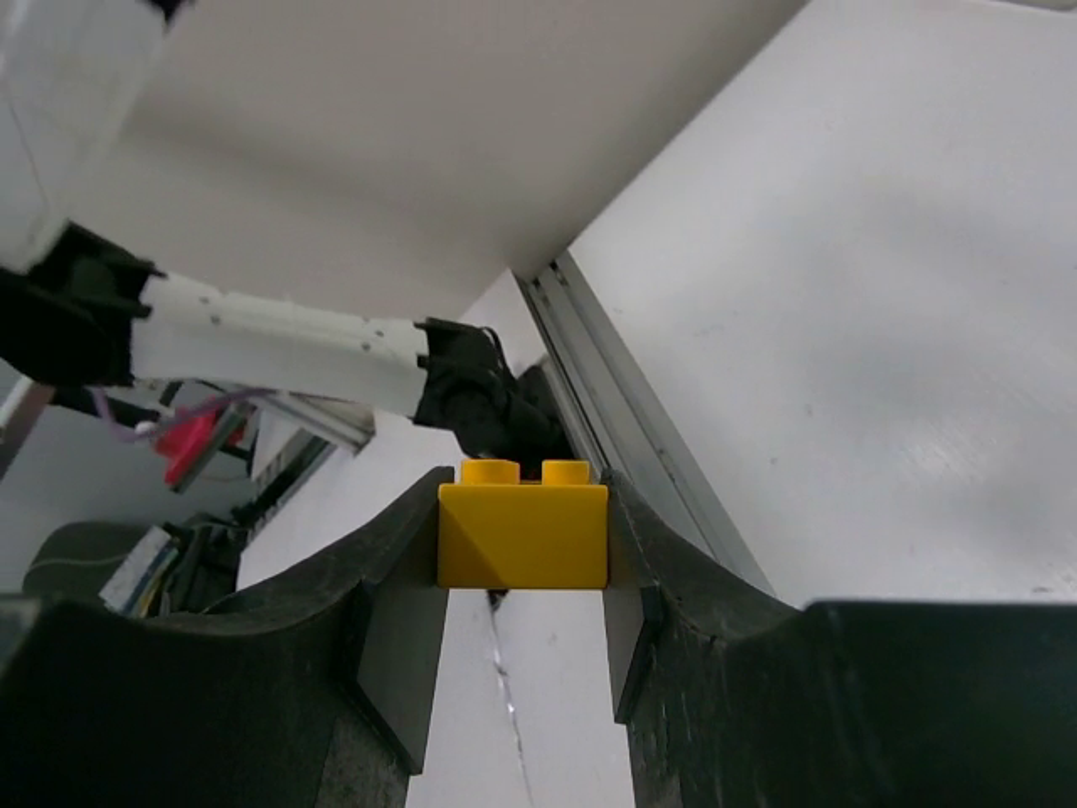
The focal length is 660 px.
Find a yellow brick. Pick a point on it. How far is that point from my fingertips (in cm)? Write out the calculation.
Where the fingertips would meet: at (527, 484), depth: about 14.9 cm
Yellow brick: at (510, 534), depth: about 12.0 cm
Ahead = object depth - fingertip depth = 12.0 - 14.9 = -2.9 cm
Right of the fingertips: about -0.2 cm
Down from the fingertips: about 0.5 cm
Distance = sqrt(ahead^2 + right^2 + down^2) = sqrt((-2.9)^2 + (-0.2)^2 + 0.5^2) = 2.9 cm
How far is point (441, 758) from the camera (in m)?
0.512
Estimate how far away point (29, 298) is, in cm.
37.7
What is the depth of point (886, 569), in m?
0.352
